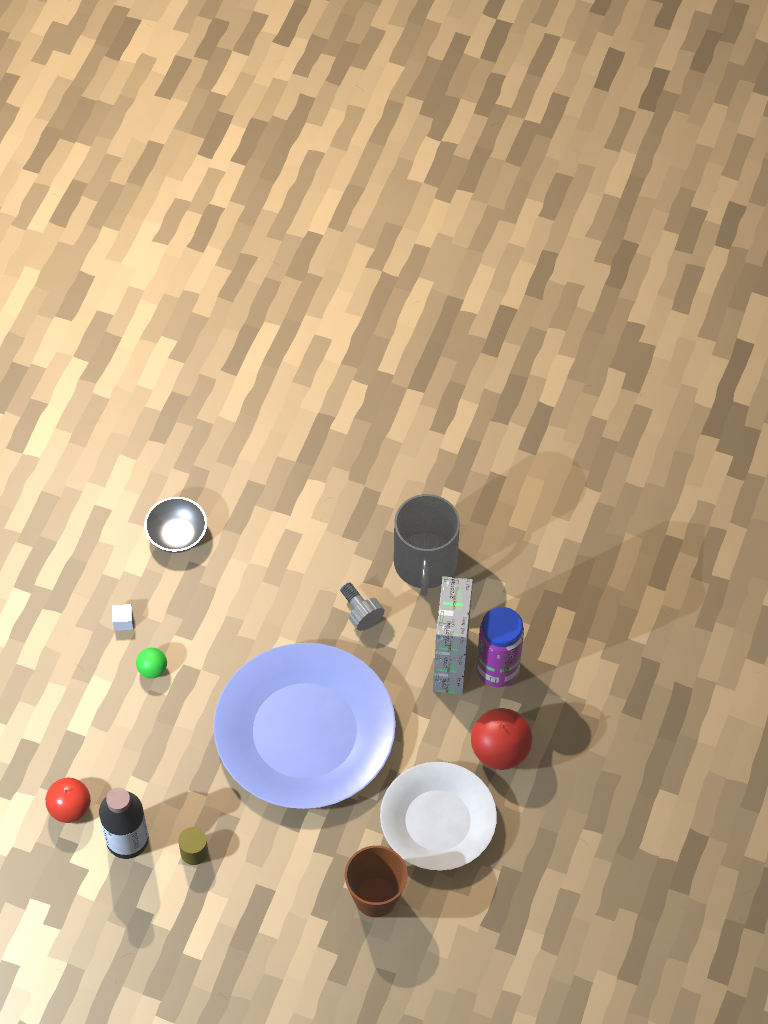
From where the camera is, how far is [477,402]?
3536mm

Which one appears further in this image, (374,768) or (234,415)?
(234,415)

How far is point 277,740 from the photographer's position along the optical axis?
325.9 cm

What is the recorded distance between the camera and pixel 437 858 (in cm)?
316.8

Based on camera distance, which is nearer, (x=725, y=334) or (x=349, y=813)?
(x=349, y=813)

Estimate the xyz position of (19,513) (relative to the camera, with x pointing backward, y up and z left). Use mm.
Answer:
(-3438, -2, 524)

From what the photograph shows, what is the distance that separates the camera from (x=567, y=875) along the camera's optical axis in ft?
10.398

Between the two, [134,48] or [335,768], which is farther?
[134,48]

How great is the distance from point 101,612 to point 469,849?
2.047ft

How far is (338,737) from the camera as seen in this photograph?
326.2 cm

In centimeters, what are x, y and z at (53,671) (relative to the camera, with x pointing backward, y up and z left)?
(-331.3, -22.1, 45.8)

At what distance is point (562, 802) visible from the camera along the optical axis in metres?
3.221

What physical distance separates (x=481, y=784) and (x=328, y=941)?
295 millimetres

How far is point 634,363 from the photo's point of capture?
3.572 meters

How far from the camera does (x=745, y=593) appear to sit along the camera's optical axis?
11.091 feet

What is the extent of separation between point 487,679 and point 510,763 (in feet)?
0.461

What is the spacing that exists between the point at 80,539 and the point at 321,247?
0.615 metres
